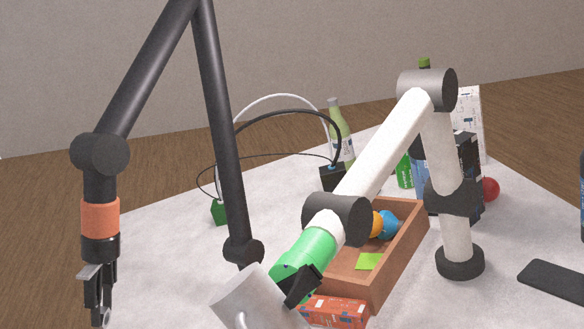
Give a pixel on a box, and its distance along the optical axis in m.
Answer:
(335, 312), 0.947 m

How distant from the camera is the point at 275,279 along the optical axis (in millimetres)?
598

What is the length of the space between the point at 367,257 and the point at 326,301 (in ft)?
0.602

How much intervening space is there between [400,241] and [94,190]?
615 millimetres

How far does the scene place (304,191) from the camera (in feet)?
4.871

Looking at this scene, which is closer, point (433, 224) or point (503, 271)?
point (503, 271)

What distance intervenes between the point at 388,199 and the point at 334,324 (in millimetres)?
349

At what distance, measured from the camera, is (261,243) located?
1.031 m

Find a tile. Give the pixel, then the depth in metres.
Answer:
[367, 261], 1.107 metres

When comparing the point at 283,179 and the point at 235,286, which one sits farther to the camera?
the point at 283,179

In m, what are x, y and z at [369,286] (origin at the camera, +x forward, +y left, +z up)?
(0.936, -0.146, -0.228)

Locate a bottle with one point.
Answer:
(346, 137)

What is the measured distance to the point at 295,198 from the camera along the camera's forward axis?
1.459 m

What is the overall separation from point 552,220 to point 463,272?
0.269m

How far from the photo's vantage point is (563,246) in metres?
0.999

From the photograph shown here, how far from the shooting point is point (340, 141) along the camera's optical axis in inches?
53.10

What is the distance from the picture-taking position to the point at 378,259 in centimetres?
110.3

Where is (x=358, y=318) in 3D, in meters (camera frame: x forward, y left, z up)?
(0.924, -0.123, -0.286)

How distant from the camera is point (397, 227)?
3.690 feet
